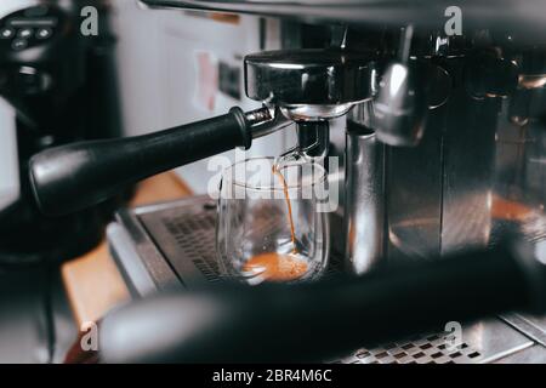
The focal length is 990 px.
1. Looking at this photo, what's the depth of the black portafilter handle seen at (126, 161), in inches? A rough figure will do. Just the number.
19
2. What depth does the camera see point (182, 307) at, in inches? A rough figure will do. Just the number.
16
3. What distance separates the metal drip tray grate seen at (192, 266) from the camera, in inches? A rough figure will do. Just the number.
25
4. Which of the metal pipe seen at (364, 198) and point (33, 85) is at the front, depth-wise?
metal pipe seen at (364, 198)
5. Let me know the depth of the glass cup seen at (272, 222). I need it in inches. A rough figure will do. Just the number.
22
